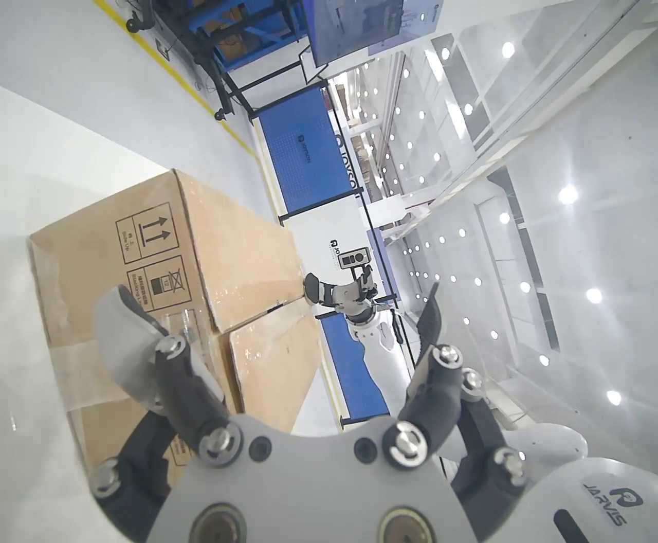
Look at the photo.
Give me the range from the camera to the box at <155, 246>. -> 166 mm
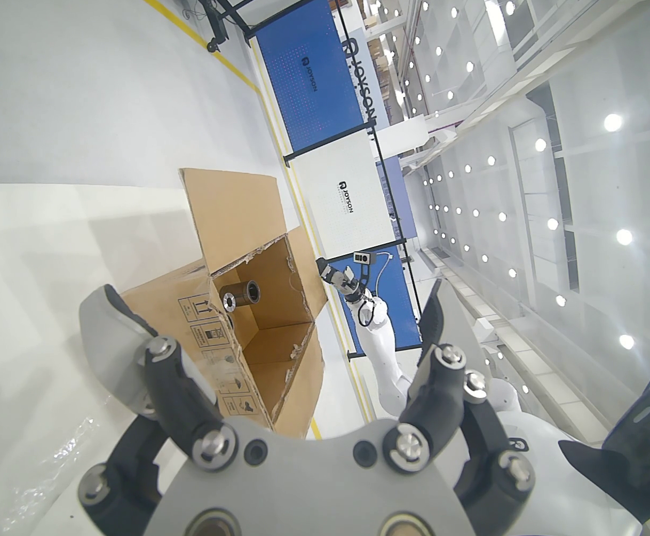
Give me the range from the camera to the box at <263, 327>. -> 645 mm
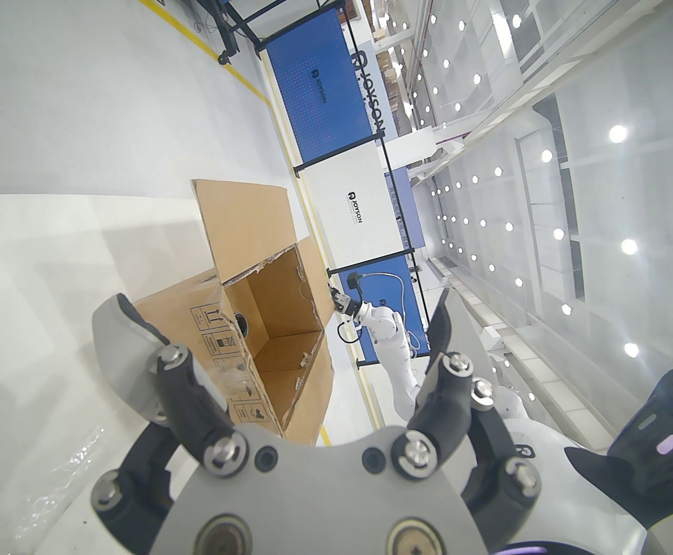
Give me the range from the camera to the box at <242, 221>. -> 347 mm
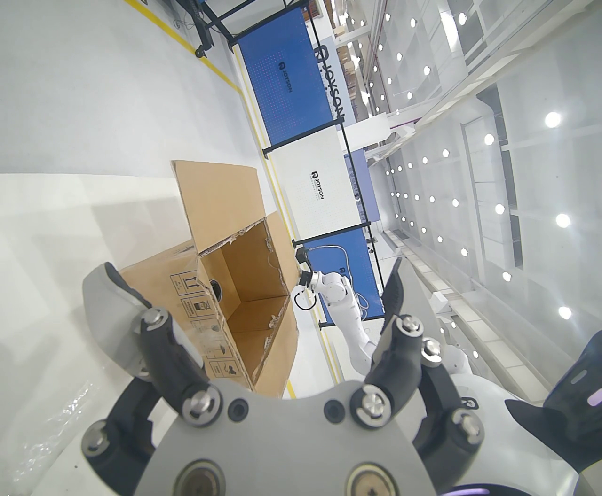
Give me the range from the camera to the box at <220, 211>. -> 358 mm
